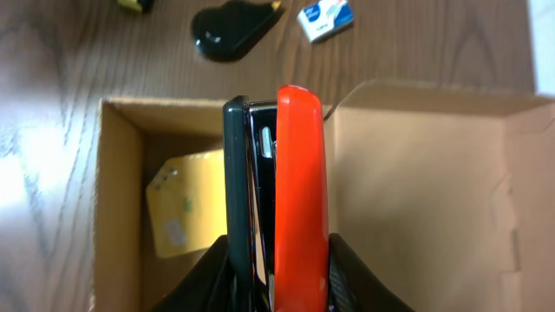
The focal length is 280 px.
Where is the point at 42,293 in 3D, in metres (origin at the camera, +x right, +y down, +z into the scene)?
(-0.181, 0.108, 0.218)

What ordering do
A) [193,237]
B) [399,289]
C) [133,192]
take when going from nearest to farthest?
[399,289] < [133,192] < [193,237]

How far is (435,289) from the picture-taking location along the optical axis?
0.181 m

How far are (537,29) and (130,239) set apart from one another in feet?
1.738

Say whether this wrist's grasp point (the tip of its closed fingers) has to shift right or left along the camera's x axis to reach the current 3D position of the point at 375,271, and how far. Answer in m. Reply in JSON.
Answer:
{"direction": "right", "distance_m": 0.062}

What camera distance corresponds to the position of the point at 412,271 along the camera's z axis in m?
0.178

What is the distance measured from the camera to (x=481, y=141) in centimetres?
19.9

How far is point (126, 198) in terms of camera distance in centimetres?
19.2

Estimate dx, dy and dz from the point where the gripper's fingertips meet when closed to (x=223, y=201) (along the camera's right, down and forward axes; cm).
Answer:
(-4.4, 0.5, 14.7)

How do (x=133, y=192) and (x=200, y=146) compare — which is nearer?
(x=133, y=192)

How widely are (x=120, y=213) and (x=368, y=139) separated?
167mm

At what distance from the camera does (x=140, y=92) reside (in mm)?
250

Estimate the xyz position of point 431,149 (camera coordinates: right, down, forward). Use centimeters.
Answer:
(10.6, -0.4, 19.0)

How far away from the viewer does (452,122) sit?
0.637 ft

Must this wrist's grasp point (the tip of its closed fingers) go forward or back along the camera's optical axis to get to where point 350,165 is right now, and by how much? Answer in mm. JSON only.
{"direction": "forward", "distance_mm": 85}

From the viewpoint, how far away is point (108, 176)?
15.9cm

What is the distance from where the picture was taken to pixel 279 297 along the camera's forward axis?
6.8 centimetres

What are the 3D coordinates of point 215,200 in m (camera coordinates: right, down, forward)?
(-0.051, 0.039, 0.241)

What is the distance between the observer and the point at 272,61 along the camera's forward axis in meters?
0.280

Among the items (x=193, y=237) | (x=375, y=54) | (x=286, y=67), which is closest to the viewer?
(x=193, y=237)

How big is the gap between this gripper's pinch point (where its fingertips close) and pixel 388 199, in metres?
0.113

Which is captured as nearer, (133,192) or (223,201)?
(133,192)

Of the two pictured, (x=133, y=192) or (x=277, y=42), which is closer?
(x=133, y=192)

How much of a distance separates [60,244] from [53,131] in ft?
0.305

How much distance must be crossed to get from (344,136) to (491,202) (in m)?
0.118

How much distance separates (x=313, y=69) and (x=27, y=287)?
308 millimetres

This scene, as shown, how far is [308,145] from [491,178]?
19.7cm
